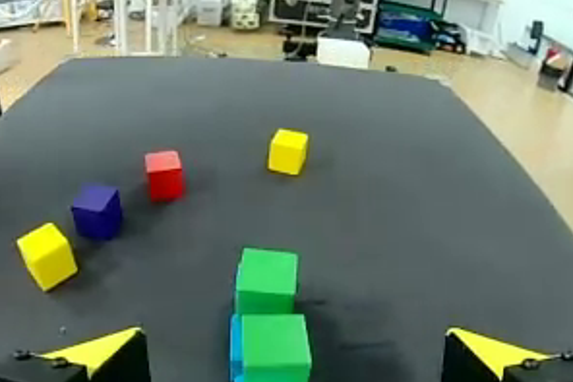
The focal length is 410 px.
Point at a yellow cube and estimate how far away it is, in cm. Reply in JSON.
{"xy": [47, 253], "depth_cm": 22.9}
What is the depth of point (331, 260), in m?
0.307
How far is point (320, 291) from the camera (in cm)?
28.1
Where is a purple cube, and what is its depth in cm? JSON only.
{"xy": [97, 206], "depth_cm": 27.5}
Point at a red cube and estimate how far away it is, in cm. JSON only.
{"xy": [167, 185], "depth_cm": 33.2}
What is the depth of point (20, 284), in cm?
23.6
